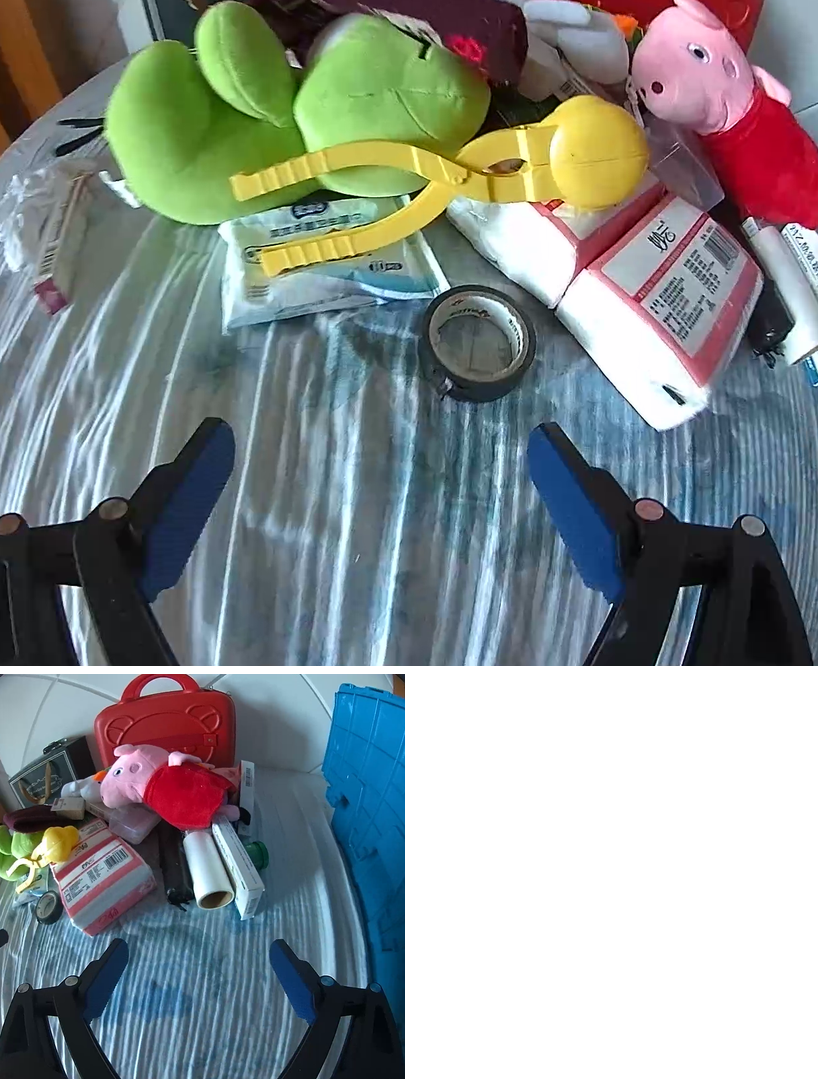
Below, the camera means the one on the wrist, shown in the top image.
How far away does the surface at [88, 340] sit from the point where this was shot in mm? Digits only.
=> 187
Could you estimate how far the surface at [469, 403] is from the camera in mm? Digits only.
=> 190
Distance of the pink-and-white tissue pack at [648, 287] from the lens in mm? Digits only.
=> 167
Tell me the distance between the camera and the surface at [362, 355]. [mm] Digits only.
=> 198
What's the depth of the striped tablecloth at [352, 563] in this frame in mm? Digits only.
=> 152
